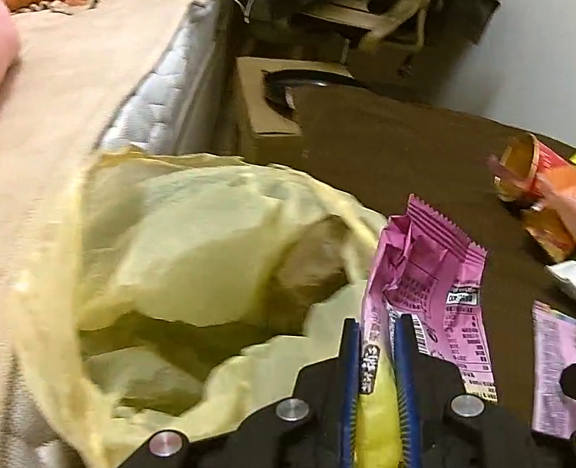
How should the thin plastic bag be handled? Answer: Grip it gently by the rim so that it doesn't tear.
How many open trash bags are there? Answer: One.
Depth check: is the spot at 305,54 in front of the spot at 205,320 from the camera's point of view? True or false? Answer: false
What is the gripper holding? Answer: It is holding a pink and yellow wrapper.
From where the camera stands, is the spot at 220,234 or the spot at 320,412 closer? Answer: the spot at 320,412
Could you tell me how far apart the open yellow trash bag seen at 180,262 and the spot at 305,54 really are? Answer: about 142 centimetres
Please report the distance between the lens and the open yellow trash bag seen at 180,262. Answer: about 23 centimetres
